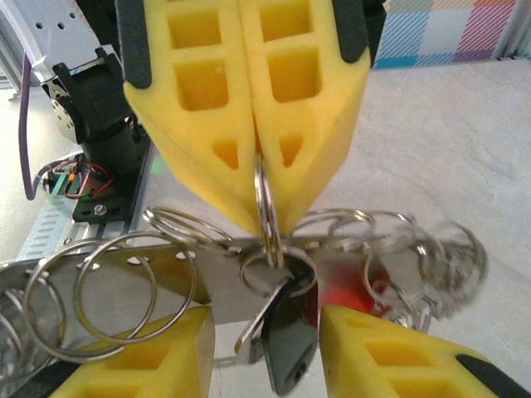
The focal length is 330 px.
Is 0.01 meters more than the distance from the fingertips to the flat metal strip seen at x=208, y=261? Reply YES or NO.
NO
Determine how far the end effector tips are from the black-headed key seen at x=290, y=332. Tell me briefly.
About 0.009 meters from the black-headed key seen at x=290, y=332.
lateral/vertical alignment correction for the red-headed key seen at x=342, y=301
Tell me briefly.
I'd say 0.022 meters right and 0.004 meters up.
